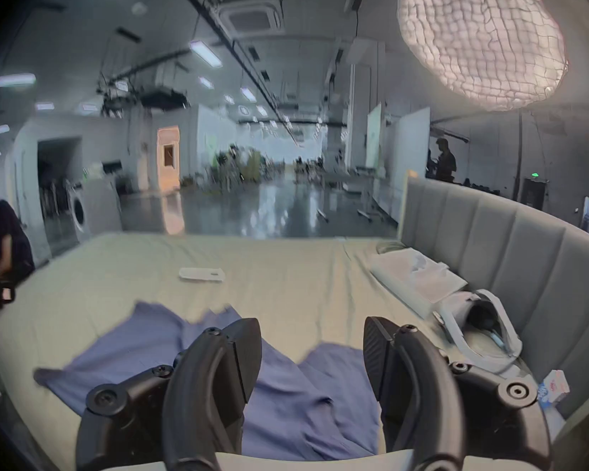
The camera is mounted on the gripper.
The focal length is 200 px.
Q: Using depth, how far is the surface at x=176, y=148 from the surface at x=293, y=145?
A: 4.25 meters
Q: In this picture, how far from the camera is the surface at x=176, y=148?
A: 6.12 meters
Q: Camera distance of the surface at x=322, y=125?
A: 6.54 meters
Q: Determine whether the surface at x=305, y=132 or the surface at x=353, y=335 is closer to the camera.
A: the surface at x=353, y=335
